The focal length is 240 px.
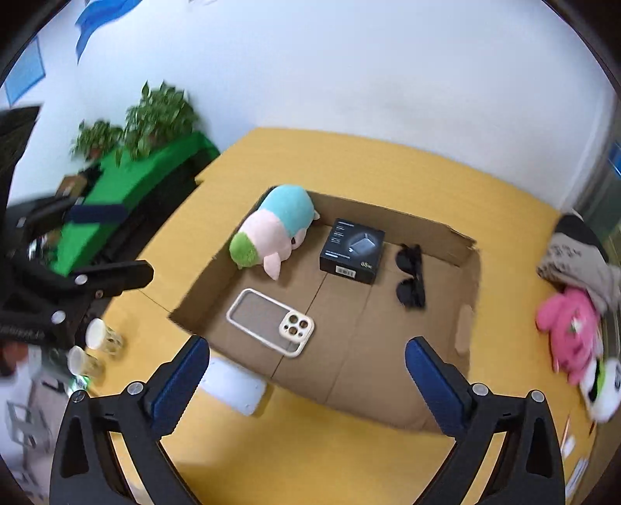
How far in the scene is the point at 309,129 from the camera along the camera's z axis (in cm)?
80.9

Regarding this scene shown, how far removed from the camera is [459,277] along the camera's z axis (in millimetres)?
403

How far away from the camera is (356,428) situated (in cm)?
29.5

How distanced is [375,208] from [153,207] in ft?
3.772

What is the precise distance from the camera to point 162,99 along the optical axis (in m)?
0.744

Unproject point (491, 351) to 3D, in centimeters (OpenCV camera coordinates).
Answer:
(34.1, 15.4, 32.3)

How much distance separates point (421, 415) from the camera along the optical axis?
0.285 m

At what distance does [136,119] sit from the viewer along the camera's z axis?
746mm

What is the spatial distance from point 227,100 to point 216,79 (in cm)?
11.9

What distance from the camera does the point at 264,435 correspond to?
299 mm

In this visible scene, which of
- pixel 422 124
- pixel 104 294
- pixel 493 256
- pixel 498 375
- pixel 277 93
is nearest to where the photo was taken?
pixel 104 294

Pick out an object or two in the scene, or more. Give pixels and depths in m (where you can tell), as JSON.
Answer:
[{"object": "pastel plush toy", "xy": [271, 229], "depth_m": 0.398}, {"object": "shallow cardboard box", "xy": [464, 322], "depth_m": 0.296}, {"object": "pink plush toy", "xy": [568, 330]}, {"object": "small black box", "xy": [351, 250], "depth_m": 0.414}, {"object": "phone case", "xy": [268, 320], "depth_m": 0.399}]

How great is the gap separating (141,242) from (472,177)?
148.8cm

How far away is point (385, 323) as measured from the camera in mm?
377

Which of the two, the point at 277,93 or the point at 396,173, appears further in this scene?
the point at 277,93

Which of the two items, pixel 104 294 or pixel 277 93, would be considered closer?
pixel 104 294

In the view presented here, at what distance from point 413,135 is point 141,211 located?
1.256m

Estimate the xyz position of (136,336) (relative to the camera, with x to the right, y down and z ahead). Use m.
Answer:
(-0.372, 0.149, 0.406)
